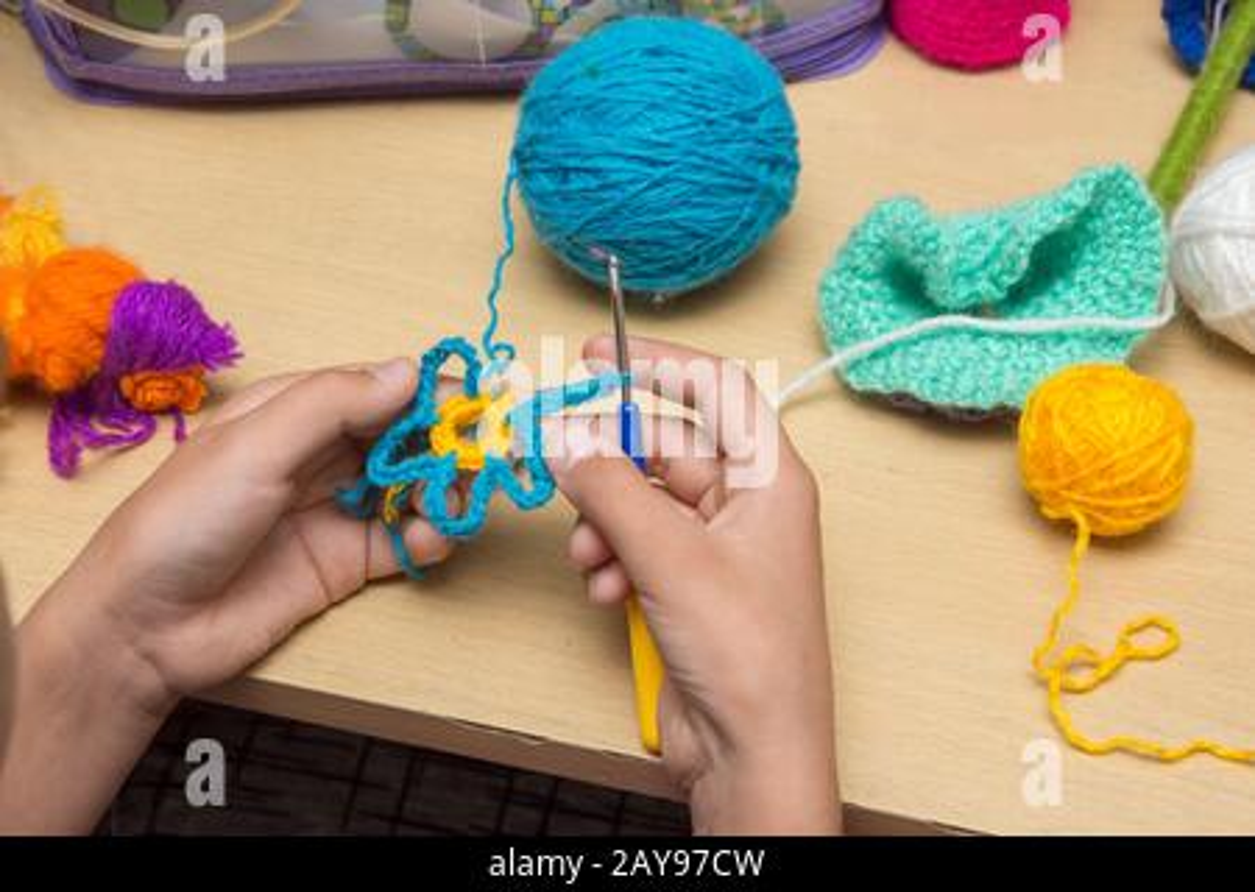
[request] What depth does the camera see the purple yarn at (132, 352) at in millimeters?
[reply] 676 millimetres.
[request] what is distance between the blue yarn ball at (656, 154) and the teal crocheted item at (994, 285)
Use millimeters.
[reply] 108 millimetres.
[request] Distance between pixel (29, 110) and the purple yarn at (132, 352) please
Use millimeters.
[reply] 159 millimetres.
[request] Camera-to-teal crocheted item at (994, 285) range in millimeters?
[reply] 681 millimetres.
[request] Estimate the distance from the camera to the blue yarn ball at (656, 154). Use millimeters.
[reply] 679 millimetres.
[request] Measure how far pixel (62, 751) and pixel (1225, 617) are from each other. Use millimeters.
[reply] 324 millimetres.
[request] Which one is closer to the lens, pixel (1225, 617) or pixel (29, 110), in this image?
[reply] Pixel (1225, 617).
